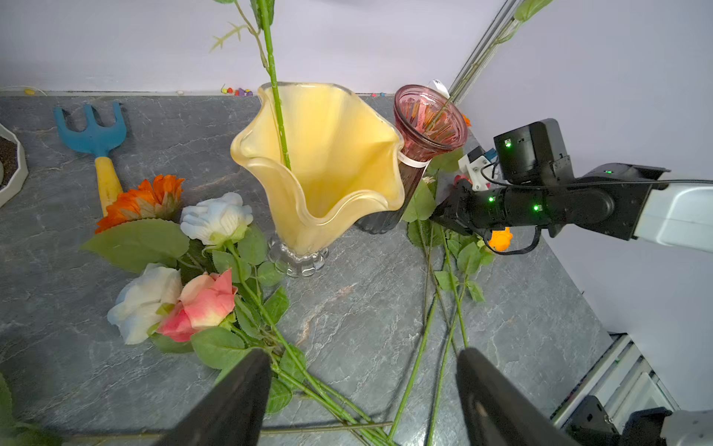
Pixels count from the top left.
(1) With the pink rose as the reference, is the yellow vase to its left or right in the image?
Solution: Right.
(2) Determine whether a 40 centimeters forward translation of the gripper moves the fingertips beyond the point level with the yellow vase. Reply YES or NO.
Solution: YES.
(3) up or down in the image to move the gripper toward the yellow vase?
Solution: Up.
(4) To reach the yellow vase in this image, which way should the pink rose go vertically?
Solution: Up.
